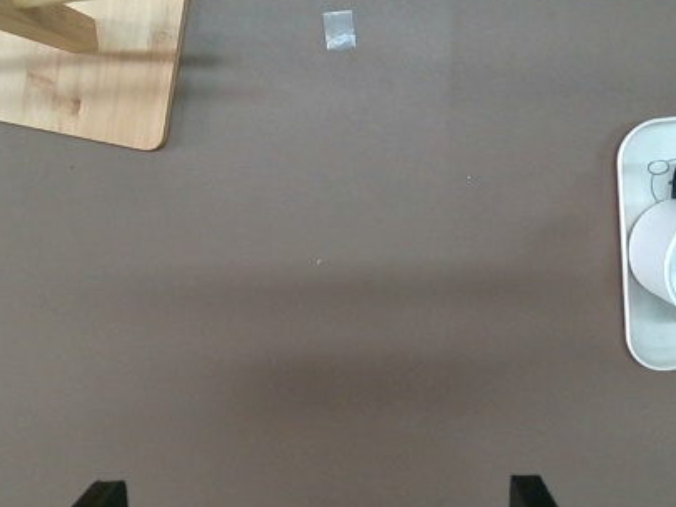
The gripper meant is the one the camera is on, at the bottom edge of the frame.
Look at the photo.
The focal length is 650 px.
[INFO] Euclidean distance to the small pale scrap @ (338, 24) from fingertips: 44 cm.
